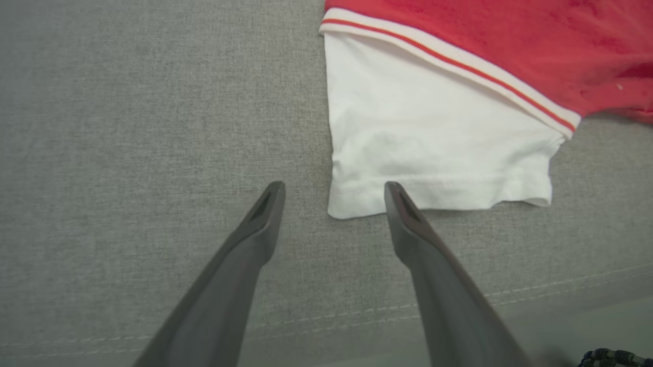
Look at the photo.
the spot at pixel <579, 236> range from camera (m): 0.141
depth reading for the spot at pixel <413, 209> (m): 0.087
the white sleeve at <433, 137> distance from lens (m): 0.126
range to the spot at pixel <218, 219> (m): 0.117
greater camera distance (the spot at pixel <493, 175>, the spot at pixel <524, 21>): spot at pixel <524, 21>
